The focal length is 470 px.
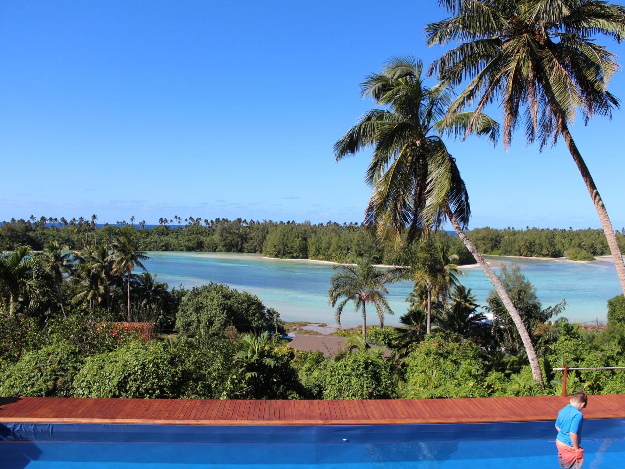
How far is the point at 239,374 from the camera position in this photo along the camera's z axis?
720 centimetres

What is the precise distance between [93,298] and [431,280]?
795 inches

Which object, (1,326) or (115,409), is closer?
(115,409)

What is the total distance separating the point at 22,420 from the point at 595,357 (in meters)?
8.98

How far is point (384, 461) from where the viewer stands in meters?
5.66

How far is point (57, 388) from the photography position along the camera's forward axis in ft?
23.2

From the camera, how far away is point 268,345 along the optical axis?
8055 millimetres

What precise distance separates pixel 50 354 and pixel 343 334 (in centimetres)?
2307

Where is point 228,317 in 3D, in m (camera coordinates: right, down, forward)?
(-5.11, 5.10, 28.62)

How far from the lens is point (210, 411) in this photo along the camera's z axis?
6.16 metres

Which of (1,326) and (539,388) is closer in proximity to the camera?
(539,388)

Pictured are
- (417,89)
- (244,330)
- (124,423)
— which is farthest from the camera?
(244,330)

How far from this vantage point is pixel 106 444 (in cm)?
582

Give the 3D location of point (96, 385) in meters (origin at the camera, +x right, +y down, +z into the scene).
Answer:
(-3.12, 2.18, 6.82)

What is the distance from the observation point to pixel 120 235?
92.1 ft

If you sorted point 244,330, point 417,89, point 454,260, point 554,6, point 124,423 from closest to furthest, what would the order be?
point 124,423, point 554,6, point 417,89, point 454,260, point 244,330

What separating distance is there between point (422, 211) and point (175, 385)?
5.49m

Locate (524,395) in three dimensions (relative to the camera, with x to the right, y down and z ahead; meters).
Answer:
(3.43, 2.61, 7.43)

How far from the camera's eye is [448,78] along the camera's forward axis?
8914 mm

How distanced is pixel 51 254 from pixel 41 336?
1968cm

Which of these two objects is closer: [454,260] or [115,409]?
[115,409]

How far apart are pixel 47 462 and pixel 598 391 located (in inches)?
317

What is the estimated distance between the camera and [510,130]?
8217mm
